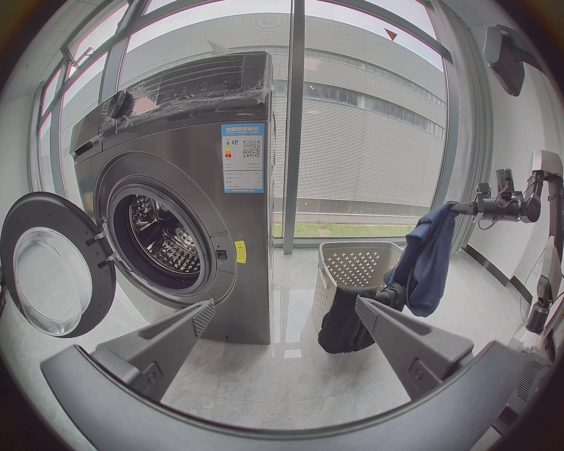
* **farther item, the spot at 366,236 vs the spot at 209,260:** the spot at 366,236
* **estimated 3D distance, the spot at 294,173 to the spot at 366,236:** 33.7 inches
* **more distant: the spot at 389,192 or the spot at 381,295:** the spot at 389,192
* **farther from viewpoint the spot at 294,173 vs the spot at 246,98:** the spot at 294,173
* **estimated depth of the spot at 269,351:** 19.1 inches
